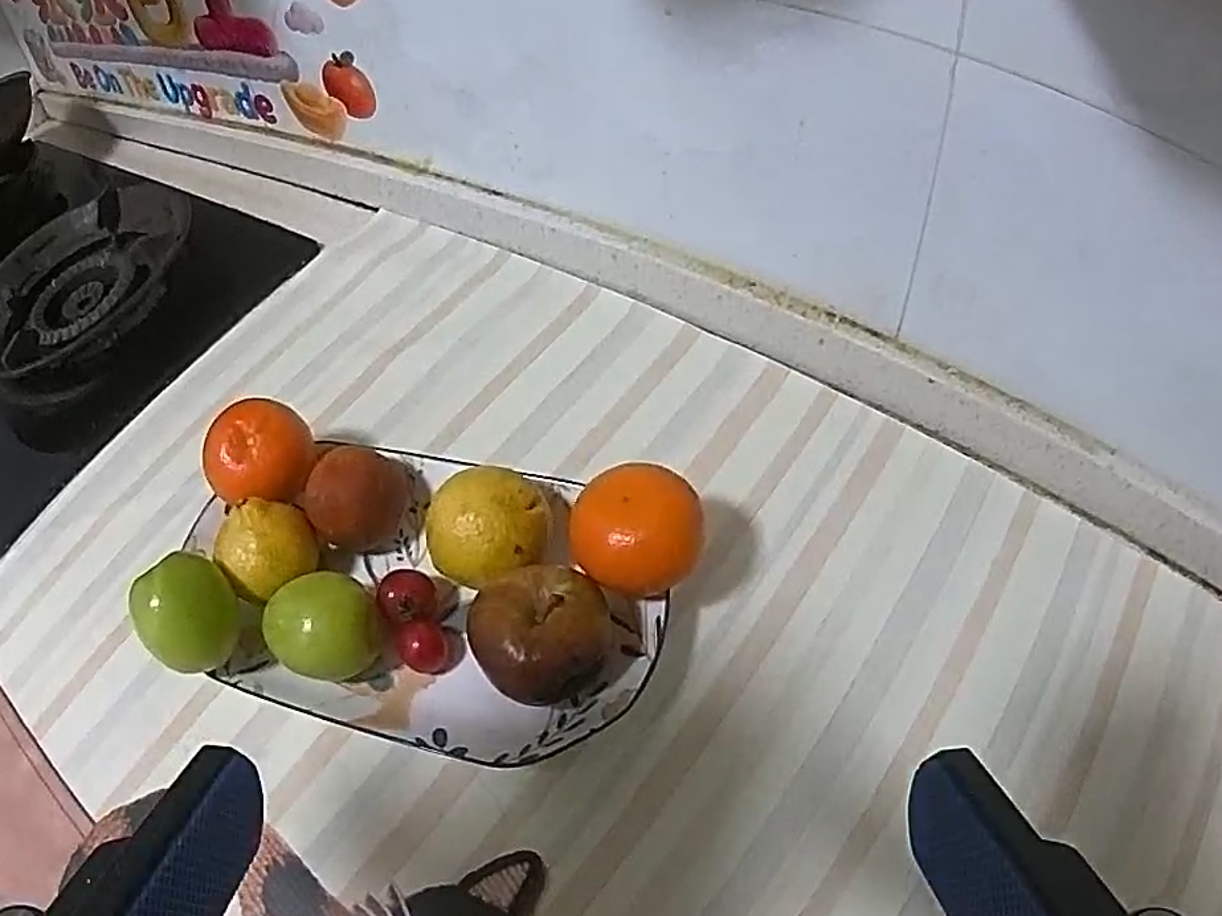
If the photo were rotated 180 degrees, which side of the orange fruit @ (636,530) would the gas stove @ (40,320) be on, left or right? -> Right
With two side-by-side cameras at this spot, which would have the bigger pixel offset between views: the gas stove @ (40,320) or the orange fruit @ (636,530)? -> The orange fruit
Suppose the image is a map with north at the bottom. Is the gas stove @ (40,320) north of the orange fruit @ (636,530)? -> No
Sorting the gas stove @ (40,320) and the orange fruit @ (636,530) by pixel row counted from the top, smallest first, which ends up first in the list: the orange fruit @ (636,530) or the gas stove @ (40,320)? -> The gas stove
